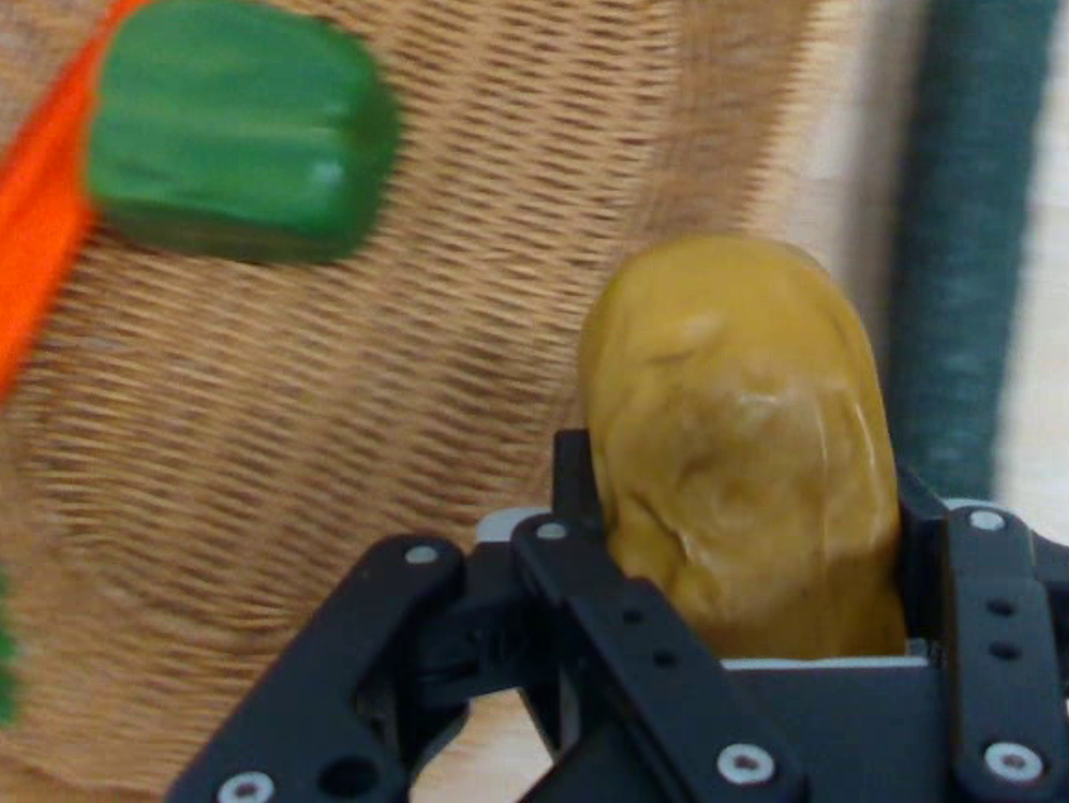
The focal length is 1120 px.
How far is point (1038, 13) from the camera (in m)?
0.312
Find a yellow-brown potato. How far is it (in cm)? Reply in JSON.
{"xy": [742, 443], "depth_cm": 15.2}
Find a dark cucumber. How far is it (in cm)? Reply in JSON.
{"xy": [979, 193], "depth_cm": 30.5}
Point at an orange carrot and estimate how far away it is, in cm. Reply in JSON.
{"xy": [26, 258], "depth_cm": 33.1}
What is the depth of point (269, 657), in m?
0.330
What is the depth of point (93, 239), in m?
0.368
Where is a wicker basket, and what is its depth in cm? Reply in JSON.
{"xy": [498, 193], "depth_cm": 35.4}
